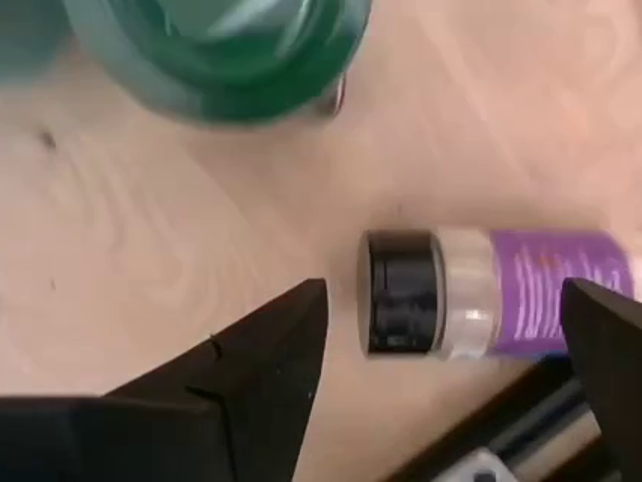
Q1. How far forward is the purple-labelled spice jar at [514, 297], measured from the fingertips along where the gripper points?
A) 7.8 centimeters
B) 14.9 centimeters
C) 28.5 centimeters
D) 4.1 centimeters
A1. D)

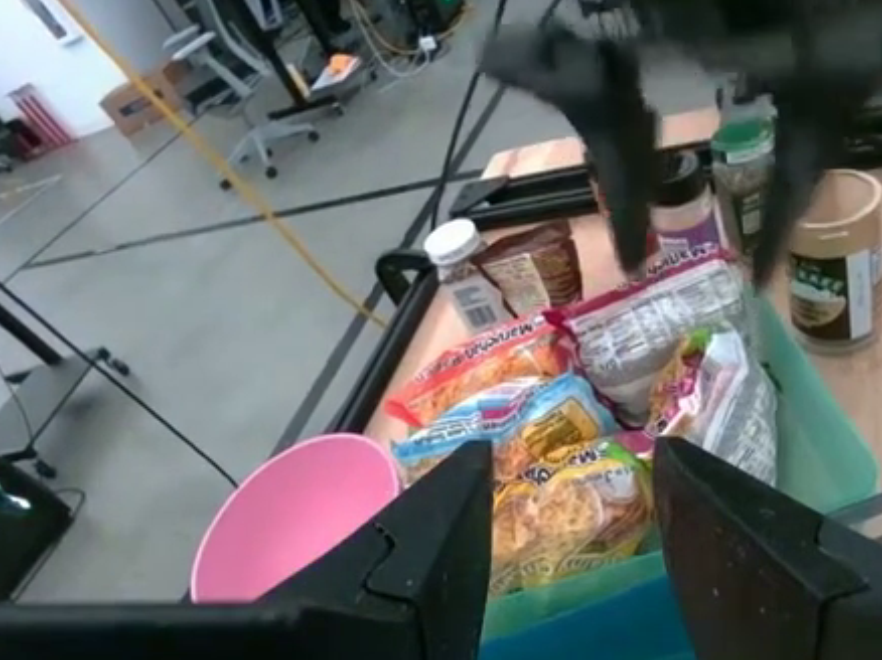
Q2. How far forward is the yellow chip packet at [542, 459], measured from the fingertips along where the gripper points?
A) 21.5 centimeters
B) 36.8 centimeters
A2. A)

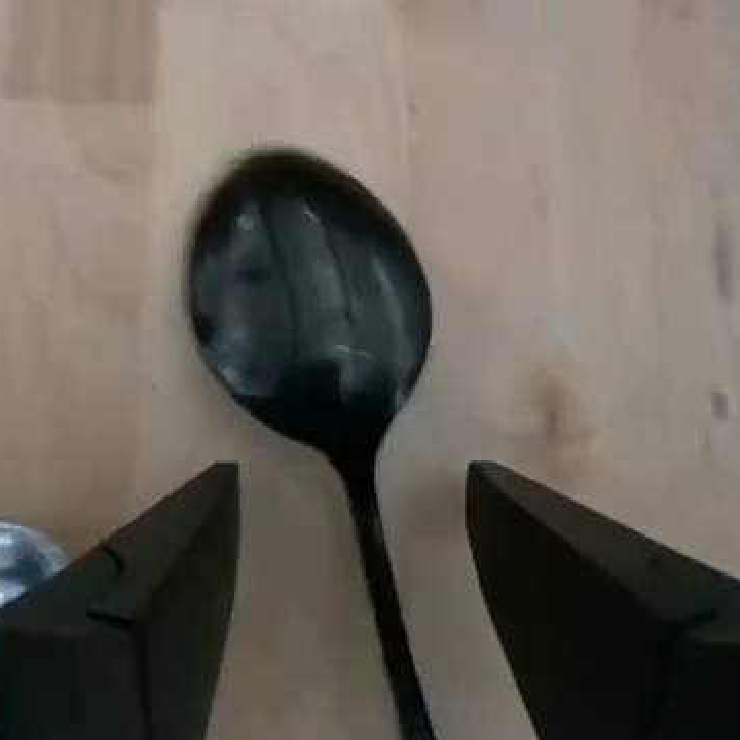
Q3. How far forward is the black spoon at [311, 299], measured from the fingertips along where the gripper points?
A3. 0.9 centimeters

